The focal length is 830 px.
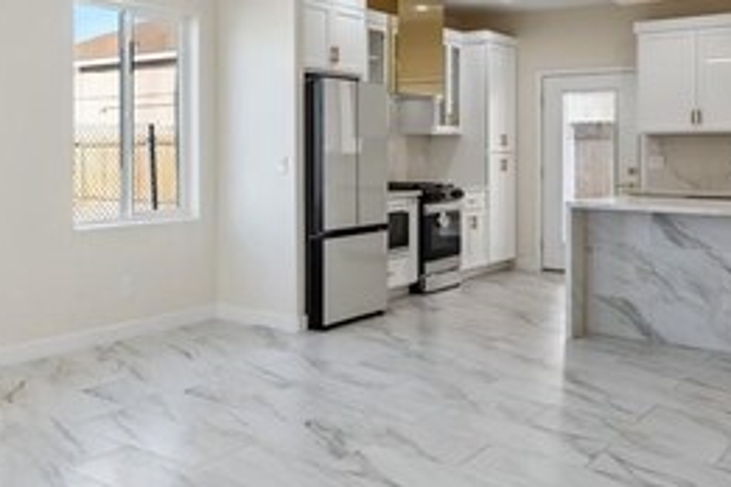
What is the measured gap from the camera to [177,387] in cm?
446

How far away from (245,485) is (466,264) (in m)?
5.49

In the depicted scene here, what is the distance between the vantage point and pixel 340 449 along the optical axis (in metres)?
3.77

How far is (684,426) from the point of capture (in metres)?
4.45

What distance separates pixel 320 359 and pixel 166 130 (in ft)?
6.43

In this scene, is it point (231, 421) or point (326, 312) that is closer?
point (231, 421)

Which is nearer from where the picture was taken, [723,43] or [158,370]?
[158,370]

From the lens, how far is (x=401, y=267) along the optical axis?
7.46 metres

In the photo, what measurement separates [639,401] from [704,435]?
0.48m

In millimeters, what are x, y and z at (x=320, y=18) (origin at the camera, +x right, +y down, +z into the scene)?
(-348, -1671, 6097)

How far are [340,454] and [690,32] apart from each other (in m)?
5.74

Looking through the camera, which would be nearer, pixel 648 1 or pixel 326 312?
pixel 326 312

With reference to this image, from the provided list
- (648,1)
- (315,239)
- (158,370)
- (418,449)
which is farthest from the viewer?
(648,1)

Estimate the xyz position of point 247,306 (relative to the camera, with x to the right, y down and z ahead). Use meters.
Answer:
(-0.89, 0.45, 6.13)

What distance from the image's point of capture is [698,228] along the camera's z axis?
6.06m

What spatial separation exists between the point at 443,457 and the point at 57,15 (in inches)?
129

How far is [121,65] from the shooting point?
5.45 m

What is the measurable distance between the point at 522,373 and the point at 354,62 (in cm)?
267

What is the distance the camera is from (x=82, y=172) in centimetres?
520

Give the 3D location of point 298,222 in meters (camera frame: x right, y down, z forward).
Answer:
(-0.50, -0.15, 5.88)

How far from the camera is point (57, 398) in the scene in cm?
409

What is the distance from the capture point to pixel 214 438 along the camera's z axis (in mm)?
3766

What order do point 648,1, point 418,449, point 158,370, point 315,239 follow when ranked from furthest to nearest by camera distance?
1. point 648,1
2. point 315,239
3. point 158,370
4. point 418,449
